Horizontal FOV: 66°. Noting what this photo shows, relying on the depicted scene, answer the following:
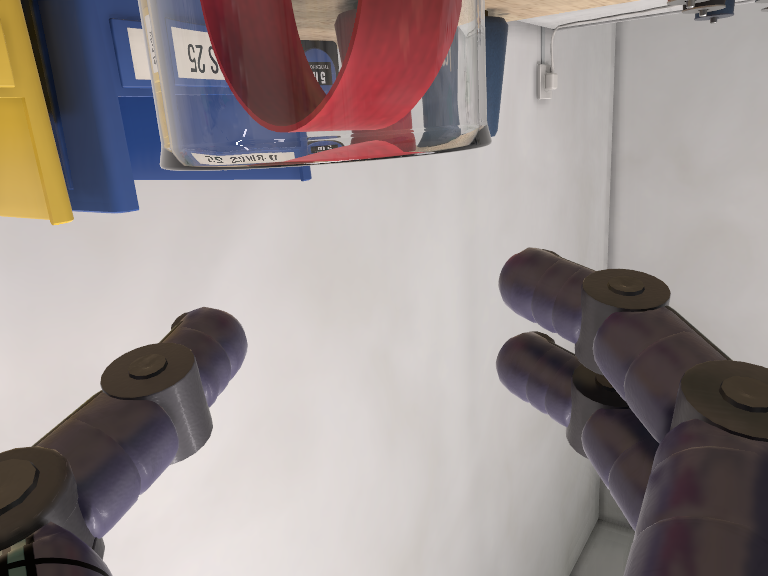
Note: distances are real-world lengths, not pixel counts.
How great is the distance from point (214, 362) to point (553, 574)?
7.599ft

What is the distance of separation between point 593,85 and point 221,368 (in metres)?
2.04

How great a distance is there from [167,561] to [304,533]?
256 mm

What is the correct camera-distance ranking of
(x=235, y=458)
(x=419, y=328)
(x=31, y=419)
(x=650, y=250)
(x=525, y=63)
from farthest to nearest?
(x=650, y=250) → (x=525, y=63) → (x=419, y=328) → (x=235, y=458) → (x=31, y=419)

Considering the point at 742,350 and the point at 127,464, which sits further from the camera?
the point at 742,350

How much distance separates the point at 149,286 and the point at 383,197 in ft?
1.51

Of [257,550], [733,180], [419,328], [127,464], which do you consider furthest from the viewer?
[733,180]

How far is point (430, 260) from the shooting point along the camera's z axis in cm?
115.9

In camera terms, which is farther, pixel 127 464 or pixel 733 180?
pixel 733 180

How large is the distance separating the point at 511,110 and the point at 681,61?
93.1 centimetres

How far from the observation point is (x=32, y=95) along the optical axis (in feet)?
0.85

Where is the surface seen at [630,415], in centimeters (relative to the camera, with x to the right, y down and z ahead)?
(3.2, 1.6, 7.7)

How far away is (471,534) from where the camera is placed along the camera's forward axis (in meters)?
1.46

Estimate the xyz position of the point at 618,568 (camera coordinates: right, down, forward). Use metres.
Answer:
(0.901, 1.077, 2.280)

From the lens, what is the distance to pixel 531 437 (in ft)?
5.74

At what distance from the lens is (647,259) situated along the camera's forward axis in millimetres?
2172

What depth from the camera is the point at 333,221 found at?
0.91m

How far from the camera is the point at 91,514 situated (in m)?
0.07

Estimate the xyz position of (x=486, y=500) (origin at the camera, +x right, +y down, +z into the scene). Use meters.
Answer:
(0.262, 0.542, 1.515)

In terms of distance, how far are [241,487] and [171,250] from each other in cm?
34.1

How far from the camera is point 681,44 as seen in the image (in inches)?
76.29

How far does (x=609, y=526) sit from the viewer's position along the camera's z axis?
2.51 metres

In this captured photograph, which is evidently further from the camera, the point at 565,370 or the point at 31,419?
the point at 31,419
